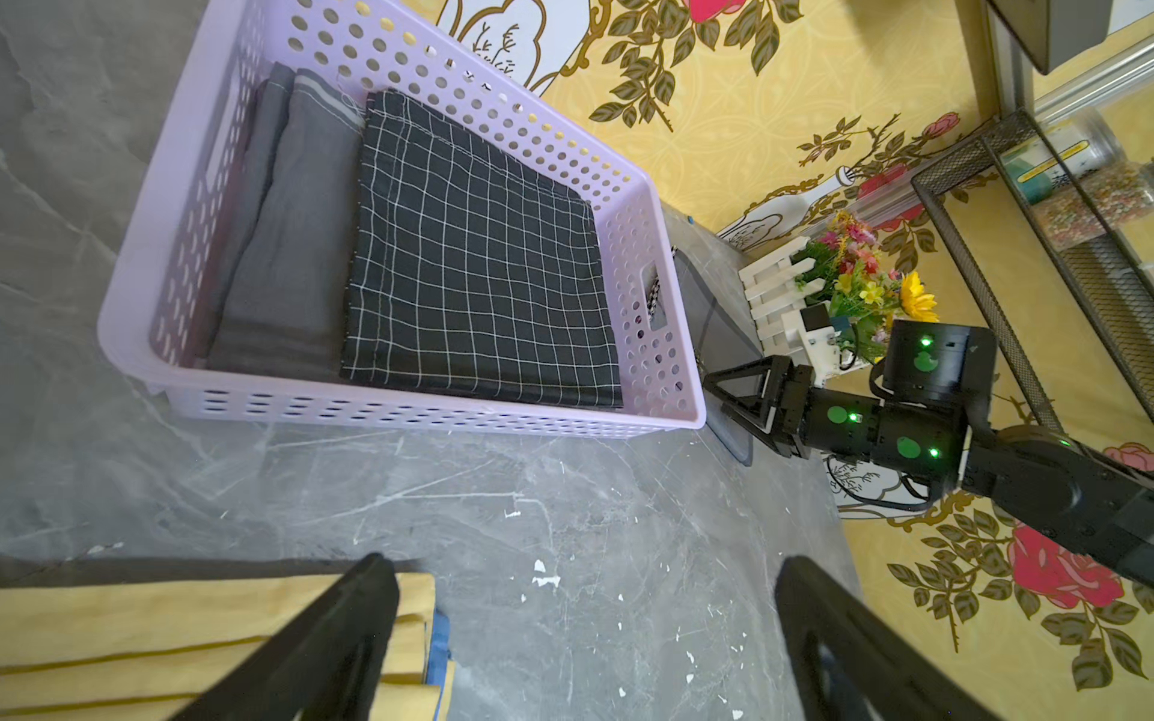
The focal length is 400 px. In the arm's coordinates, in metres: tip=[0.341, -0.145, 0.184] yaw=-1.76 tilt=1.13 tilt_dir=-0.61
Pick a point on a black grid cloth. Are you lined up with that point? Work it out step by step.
Black grid cloth: pixel (478, 311)
Going straight down, the gripper lands at: (362, 583)
Gap right in the picture ≈ 0.030 m
Gap up in the picture ≈ 0.157 m
Picture right, in the arm's axes = (cos(yaw), sin(yaw)) = (cos(-1.76), sin(-1.76)) = (-0.188, -0.982)
Picture up, in the arm's axes = (-sin(yaw), cos(yaw)) = (0.982, -0.188)
Move = gap right * picture right + gap up * picture up = 0.030 * (-0.188, -0.982) + 0.157 * (0.982, -0.188) = (0.149, -0.059) m
Goal = tip + move = (0.341, -0.145) + (0.149, -0.059) = (0.490, -0.204) m
Length of the move = sqrt(0.149^2 + (-0.059)^2) = 0.160 m
Lined up (within 0.02 m)? 0.160 >= 0.02, so no
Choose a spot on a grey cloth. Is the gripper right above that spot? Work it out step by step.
Grey cloth: pixel (270, 118)
Going straight down, the gripper lands at: (362, 583)
Gap right in the picture ≈ -0.114 m
Gap up in the picture ≈ 0.231 m
Picture right, in the arm's axes = (cos(yaw), sin(yaw)) = (cos(-1.76), sin(-1.76)) = (-0.188, -0.982)
Picture up, in the arm's axes = (-sin(yaw), cos(yaw)) = (0.982, -0.188)
Move = gap right * picture right + gap up * picture up = -0.114 * (-0.188, -0.982) + 0.231 * (0.982, -0.188) = (0.248, 0.069) m
Goal = tip + move = (0.341, -0.145) + (0.248, 0.069) = (0.589, -0.076) m
Length of the move = sqrt(0.248^2 + 0.069^2) = 0.257 m
Lined up (within 0.02 m)? 0.257 >= 0.02, so no
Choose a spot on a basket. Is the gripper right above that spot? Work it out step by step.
Basket: pixel (366, 43)
Going straight down, the gripper lands at: (362, 583)
Gap right in the picture ≈ -0.085 m
Gap up in the picture ≈ 0.307 m
Picture right, in the arm's axes = (cos(yaw), sin(yaw)) = (cos(-1.76), sin(-1.76)) = (-0.188, -0.982)
Picture up, in the arm's axes = (-sin(yaw), cos(yaw)) = (0.982, -0.188)
Move = gap right * picture right + gap up * picture up = -0.085 * (-0.188, -0.982) + 0.307 * (0.982, -0.188) = (0.317, 0.026) m
Goal = tip + move = (0.341, -0.145) + (0.317, 0.026) = (0.658, -0.119) m
Length of the move = sqrt(0.317^2 + 0.026^2) = 0.318 m
Lined up (within 0.02 m)? 0.318 >= 0.02, so no
